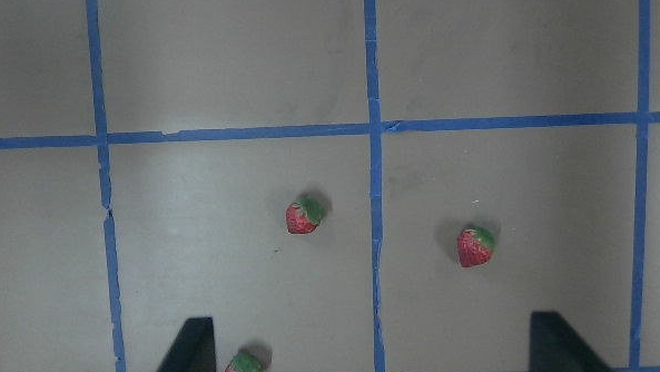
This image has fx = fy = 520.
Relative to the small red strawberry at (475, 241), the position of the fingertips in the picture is lower.
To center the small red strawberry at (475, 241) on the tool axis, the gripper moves 0.110 m right and 0.058 m down.
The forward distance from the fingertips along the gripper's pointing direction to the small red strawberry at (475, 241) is 0.280 m.
